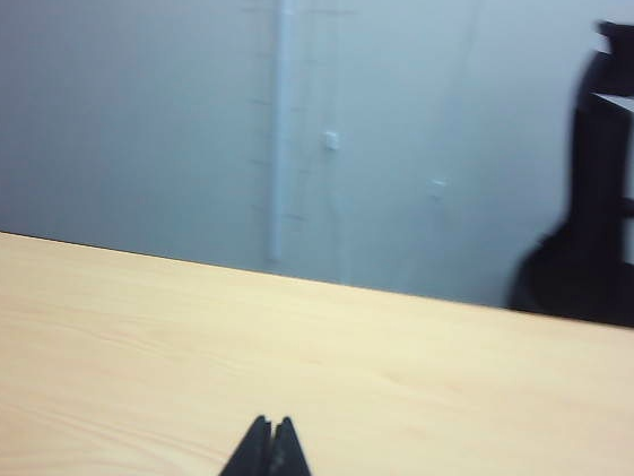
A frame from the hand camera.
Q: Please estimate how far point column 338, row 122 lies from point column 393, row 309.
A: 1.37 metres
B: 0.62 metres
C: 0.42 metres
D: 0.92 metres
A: A
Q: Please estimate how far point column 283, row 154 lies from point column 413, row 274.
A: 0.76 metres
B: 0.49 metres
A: A
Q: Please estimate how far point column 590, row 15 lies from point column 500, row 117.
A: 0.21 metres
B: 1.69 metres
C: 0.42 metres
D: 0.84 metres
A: C
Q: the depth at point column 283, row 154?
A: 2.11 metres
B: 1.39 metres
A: A
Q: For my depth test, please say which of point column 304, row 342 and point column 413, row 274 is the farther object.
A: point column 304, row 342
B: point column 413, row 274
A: B
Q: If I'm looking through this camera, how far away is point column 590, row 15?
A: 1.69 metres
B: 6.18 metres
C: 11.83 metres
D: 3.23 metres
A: A
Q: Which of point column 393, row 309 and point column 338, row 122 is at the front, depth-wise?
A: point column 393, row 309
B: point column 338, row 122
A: A
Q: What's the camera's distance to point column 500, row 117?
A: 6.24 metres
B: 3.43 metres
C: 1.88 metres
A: C
